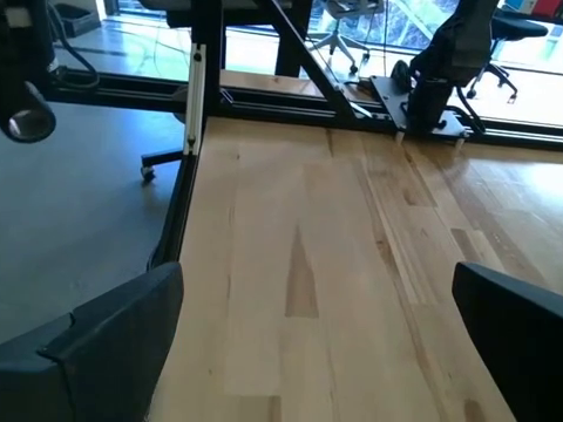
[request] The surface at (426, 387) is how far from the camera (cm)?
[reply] about 30.8 cm
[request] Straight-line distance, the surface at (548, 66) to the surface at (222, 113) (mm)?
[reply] about 4226 mm
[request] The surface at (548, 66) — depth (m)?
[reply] about 3.594 m
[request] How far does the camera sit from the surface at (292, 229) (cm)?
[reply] about 42.8 cm
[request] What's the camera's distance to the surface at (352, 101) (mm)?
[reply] about 658 mm
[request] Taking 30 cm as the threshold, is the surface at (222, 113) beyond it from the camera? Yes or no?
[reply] yes
